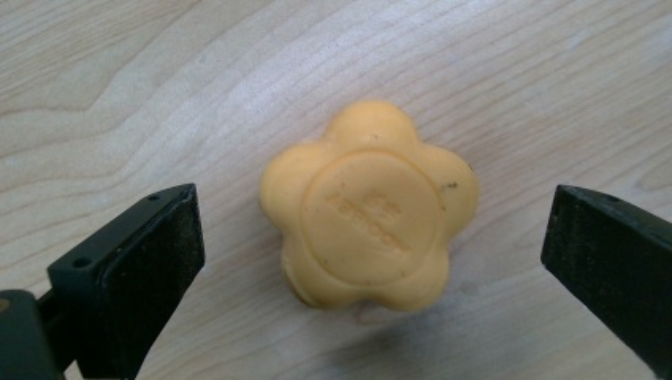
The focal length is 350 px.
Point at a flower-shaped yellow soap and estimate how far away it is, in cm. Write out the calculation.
Position in the image: (370, 193)
Opposite edges: (285, 276), (459, 157)
Size in the image = sqrt((459 - 285)**2 + (276 - 157)**2) = 211 px
Physical size ~ 6.0 cm
Depth = focal length * physical size / size in the image = 350 * 6.0 / 211 = 10.0 cm
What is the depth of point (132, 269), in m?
0.063
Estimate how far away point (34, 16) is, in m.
0.120
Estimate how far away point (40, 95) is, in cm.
12.3
